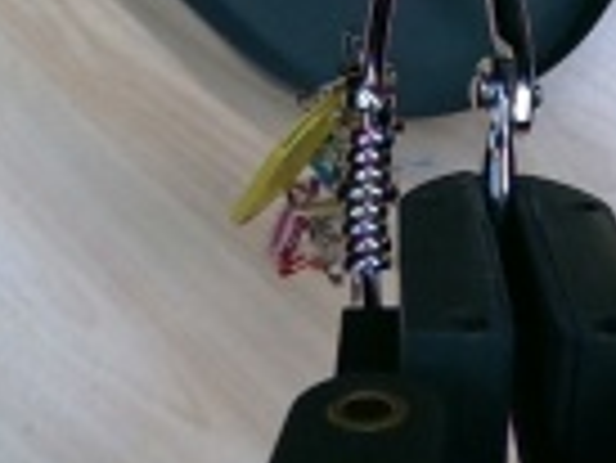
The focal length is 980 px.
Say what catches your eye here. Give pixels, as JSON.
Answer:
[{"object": "tags", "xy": [294, 195]}]

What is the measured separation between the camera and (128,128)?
0.325 meters

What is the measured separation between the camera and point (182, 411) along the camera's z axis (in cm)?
33.2

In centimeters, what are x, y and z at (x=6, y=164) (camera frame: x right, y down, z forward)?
(-9.5, -2.2, 32.4)

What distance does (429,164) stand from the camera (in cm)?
33.1

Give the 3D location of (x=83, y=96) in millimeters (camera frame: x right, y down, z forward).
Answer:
(-71, -43, 323)

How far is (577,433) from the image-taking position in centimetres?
7.8

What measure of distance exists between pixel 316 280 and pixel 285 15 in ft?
0.290

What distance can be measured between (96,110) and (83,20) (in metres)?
0.029

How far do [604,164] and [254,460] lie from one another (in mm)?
158

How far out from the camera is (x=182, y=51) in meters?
0.324

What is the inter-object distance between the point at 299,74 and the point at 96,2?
68mm

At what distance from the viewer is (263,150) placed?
12.90 inches

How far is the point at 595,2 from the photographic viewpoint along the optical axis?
12.42 inches

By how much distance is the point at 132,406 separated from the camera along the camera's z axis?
0.331 meters
